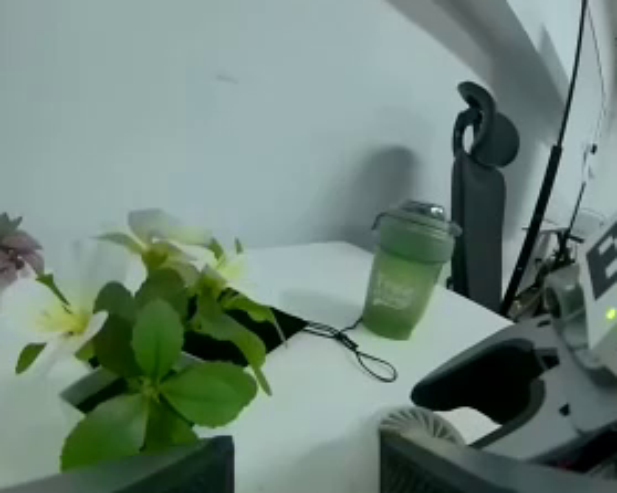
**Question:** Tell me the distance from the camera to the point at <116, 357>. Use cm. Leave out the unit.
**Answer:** 10.6

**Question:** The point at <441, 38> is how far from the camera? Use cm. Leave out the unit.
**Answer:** 86.4

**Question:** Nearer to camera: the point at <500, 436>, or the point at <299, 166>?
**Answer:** point at <500, 436>

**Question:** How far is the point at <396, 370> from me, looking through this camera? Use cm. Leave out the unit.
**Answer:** 31.2

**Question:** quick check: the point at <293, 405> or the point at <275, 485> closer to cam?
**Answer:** point at <275, 485>

